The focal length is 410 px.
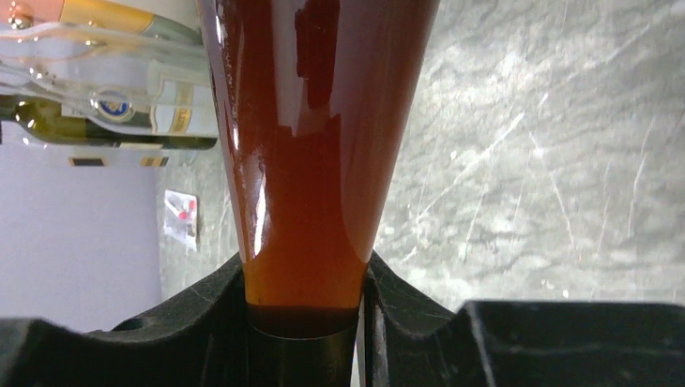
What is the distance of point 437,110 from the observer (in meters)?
0.254

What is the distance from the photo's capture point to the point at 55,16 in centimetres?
42.0

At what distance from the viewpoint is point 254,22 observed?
72 millimetres

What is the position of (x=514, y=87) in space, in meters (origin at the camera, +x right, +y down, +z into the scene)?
(0.089, -0.055, 0.215)

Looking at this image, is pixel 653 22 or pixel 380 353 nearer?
pixel 380 353

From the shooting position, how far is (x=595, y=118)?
18.6 cm

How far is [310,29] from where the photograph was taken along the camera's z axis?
7.2 cm

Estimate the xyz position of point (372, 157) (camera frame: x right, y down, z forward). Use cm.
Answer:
(0.6, -0.8, 8.8)

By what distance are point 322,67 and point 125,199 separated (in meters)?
0.834

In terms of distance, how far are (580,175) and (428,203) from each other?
0.091 metres

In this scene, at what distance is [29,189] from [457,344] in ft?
2.844

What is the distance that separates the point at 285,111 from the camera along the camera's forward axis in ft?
0.256

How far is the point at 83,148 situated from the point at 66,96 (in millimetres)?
157

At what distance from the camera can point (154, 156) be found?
1.863ft

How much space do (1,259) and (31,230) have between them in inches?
2.49

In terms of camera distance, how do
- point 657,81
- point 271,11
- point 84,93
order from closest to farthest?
point 271,11, point 657,81, point 84,93

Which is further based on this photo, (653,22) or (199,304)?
(653,22)

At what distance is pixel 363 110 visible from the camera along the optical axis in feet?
0.266

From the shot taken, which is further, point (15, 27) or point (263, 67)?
point (15, 27)

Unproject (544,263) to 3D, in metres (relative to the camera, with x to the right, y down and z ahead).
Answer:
(0.100, 0.035, 0.204)

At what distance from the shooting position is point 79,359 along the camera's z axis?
0.134ft

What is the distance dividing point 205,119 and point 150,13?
126mm

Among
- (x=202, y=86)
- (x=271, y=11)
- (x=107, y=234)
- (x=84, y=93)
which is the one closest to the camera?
(x=271, y=11)
